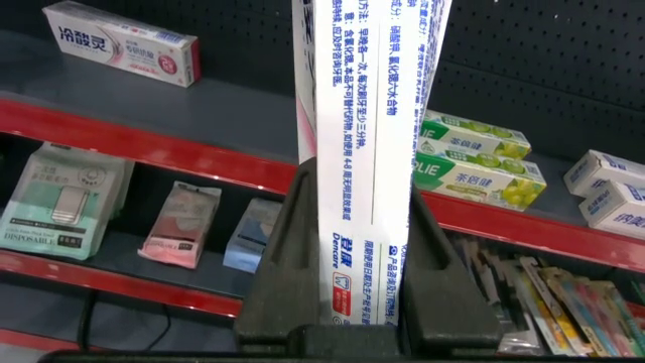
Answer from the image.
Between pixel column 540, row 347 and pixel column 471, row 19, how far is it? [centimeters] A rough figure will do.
About 68 cm.
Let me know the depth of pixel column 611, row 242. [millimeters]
The depth is 408 mm.
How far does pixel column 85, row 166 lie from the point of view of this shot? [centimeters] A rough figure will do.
Pixel column 85, row 166 sits about 72 cm away.
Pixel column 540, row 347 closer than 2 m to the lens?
Yes.
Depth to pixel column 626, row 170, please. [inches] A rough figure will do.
Approximately 16 in.
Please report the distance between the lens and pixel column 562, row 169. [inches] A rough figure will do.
Around 20 in.
